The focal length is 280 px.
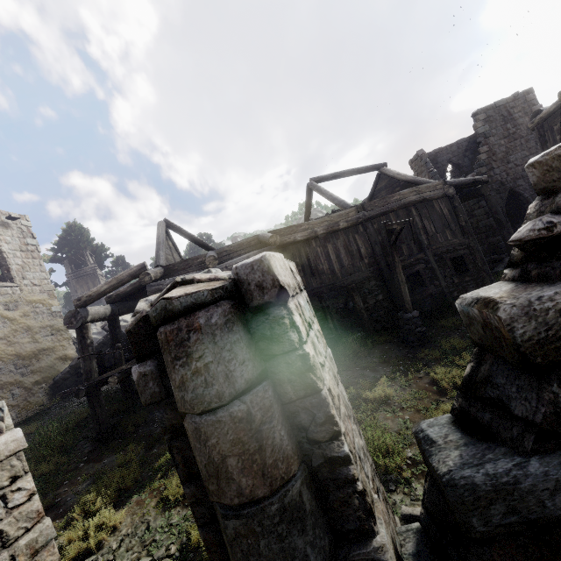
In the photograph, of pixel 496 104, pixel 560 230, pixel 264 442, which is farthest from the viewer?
pixel 496 104

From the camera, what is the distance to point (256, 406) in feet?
5.85

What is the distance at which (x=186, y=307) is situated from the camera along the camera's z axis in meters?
1.77

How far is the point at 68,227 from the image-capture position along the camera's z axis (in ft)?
135

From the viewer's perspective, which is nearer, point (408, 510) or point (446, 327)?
point (408, 510)

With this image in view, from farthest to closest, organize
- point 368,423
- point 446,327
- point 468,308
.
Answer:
1. point 446,327
2. point 368,423
3. point 468,308

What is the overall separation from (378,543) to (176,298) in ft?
6.81

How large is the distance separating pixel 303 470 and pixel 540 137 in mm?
17148

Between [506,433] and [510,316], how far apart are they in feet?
3.02

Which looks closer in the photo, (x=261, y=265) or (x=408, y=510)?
(x=261, y=265)

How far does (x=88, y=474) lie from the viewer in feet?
24.2

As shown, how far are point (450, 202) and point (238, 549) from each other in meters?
15.5

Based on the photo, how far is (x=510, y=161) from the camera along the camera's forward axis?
1845cm

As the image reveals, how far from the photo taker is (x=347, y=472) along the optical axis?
190 cm

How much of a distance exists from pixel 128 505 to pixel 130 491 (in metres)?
0.48

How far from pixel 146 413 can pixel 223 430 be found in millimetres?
9628

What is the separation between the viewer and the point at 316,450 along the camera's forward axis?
193 cm

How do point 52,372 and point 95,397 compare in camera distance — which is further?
point 52,372

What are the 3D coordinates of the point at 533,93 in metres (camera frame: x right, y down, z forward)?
(16.69, -12.35, 18.52)

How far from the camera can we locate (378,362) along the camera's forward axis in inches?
391

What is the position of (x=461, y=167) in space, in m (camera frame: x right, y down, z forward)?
(15.54, -9.67, 24.08)

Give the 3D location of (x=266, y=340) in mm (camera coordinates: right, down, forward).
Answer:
(-102, 422, 1971)

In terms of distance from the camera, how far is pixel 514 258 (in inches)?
98.7
